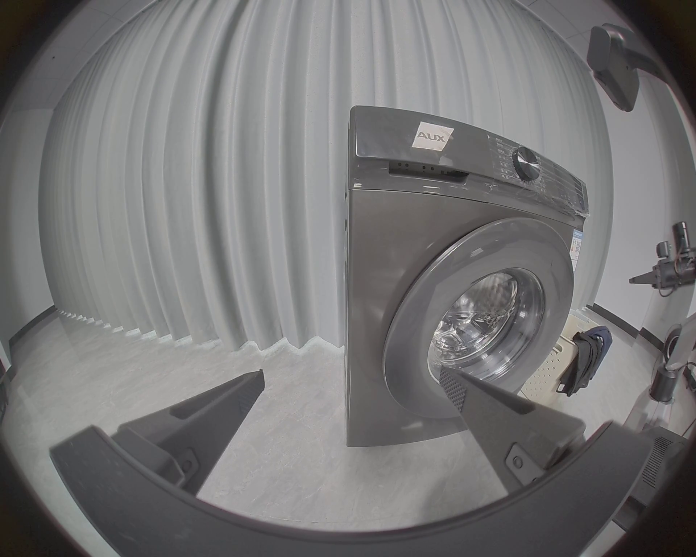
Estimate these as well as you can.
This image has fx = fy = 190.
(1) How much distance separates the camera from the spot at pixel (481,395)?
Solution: 6.1 cm.
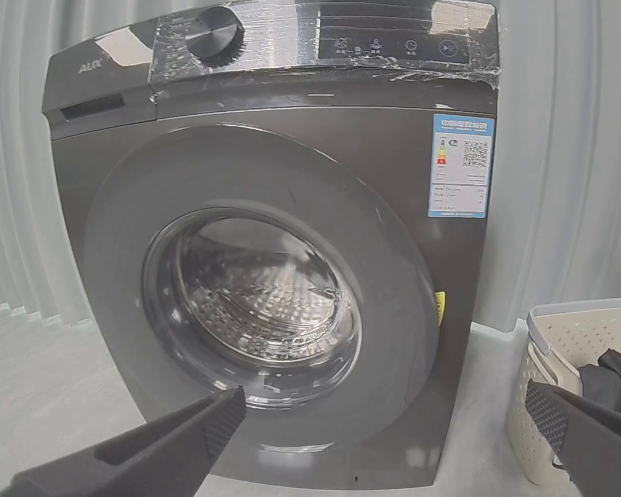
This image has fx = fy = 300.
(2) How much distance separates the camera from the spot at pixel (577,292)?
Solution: 84.6 cm.
